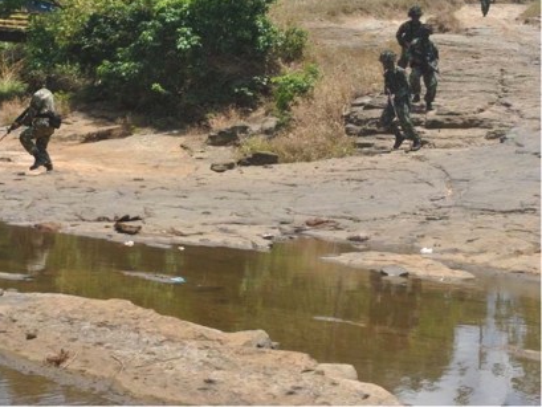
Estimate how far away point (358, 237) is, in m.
12.34
